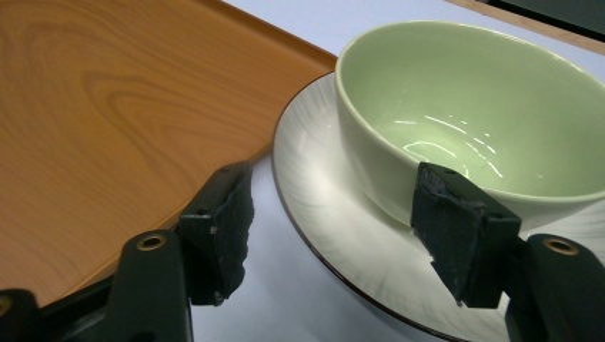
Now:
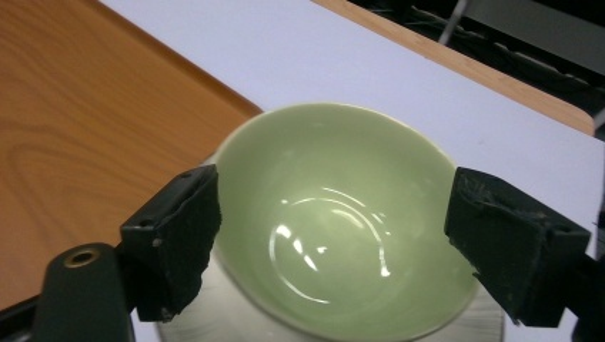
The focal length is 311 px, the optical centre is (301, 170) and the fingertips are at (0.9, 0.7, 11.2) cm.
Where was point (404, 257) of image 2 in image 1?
[516, 170]
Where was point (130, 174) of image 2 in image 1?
[220, 114]
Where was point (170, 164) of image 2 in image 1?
[256, 106]
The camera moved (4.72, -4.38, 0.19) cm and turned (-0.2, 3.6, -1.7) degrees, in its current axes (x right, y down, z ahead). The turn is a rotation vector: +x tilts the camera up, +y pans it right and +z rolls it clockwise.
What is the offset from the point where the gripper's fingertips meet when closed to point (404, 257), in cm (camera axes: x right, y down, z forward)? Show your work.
Same point in image 1: (516, 170)
Lens distortion: small
Corrected for the turn = (516, 170) rotated by (0.2, -3.6, 1.7) degrees = (488, 175)
Disparity in x = 488 − 404 = 84 px
Pixels from centre = 488 − 301 = 187 px
Depth = (focal length × move right − pixels from centre × move ahead) / disparity = (311 × 4.72 − 187 × 0.19) / 84 = (1467.92 − 35.53) / 84 = 1432.39 / 84 = 17.1 cm
Right of the camera = (x − centre x) × depth / focal length = (404 − 301) × 17.1 / 311 = 5.7 cm
Down from the camera = (y − centre y) × depth / focal length = (257 − 170) × 17.1 / 311 = 4.8 cm
Offset = (right, down, depth) − fingertips = (5.7, 4.8, 17.1) − (0.9, 0.7, 11.2) = (4.8, 4.1, 5.9) cm
Between the fingers? no
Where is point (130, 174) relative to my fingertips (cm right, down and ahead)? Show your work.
Same point in image 1: (220, 114)
Lens distortion: small
Corrected for the turn = (220, 114) rotated by (0.2, -3.6, 1.7) degrees = (200, 109)
Disparity in x = 200 − 130 = 70 px
Pixels from centre = 200 − 301 = -101 px
Depth = (focal length × move right − pixels from centre × move ahead) / disparity = (311 × 4.72 − (-101) × 0.19) / 70 = (1467.92 − (-19.19)) / 70 = 1487.11 / 70 = 21.2 cm
Right of the camera = (x − centre x) × depth / focal length = (130 − 301) × 21.2 / 311 = -11.7 cm
Down from the camera = (y − centre y) × depth / focal length = (174 − 170) × 21.2 / 311 = 0.3 cm
Offset = (right, down, depth) − fingertips = (-11.7, 0.3, 21.2) − (0.9, 0.7, 11.2) = (-12.6, -0.4, 10.0) cm
Between the fingers? no
